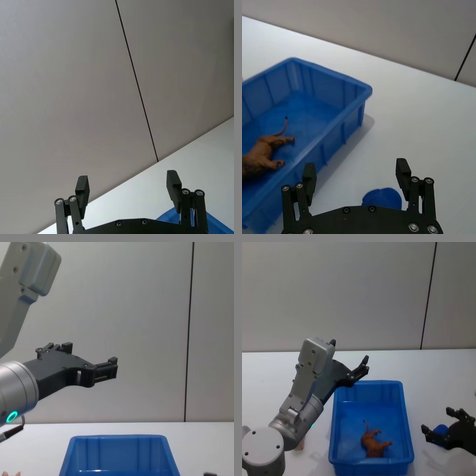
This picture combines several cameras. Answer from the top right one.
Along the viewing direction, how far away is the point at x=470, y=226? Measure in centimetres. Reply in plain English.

From where the picture was taken, the point at x=470, y=226 is about 22.5cm away.

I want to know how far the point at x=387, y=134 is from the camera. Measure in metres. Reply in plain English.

The point at x=387, y=134 has a depth from the camera of 0.323m.

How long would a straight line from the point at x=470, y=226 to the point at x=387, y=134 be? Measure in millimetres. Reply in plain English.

The estimated distance from the point at x=387, y=134 to the point at x=470, y=226 is 160mm.

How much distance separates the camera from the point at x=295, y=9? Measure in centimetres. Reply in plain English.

Looking through the camera, the point at x=295, y=9 is about 58.2cm away.

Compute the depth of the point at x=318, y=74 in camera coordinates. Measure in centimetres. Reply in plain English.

The camera is separated from the point at x=318, y=74 by 33.1cm.

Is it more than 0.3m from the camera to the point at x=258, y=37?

yes

